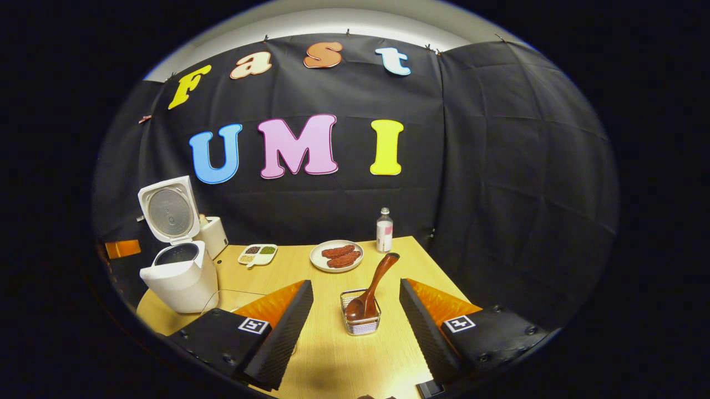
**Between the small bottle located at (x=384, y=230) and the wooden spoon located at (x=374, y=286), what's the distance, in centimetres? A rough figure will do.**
32

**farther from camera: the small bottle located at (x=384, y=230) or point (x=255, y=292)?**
small bottle located at (x=384, y=230)

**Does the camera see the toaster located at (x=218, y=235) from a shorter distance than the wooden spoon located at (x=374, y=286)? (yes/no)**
No

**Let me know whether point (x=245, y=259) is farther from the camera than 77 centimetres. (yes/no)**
No

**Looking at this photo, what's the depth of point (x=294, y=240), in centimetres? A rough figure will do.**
84

